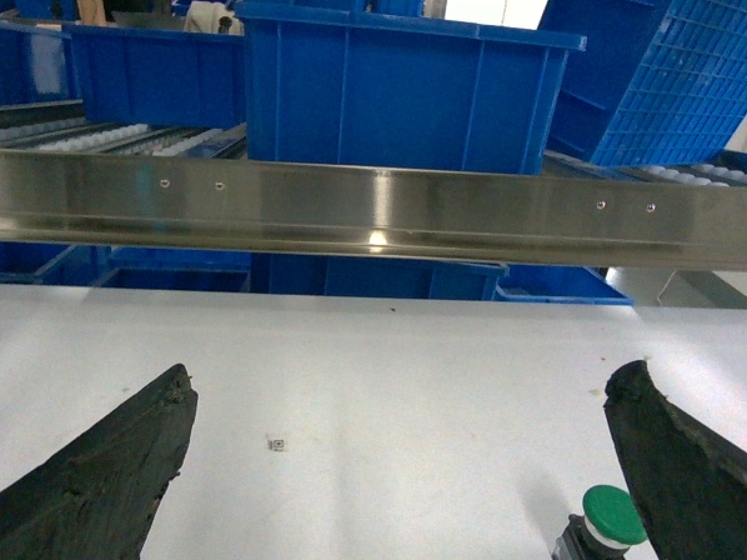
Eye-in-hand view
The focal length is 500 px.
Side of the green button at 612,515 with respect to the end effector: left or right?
Right.
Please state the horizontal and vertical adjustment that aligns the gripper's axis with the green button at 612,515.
147 millimeters right and 212 millimeters down.
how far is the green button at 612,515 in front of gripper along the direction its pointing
108 millimeters.
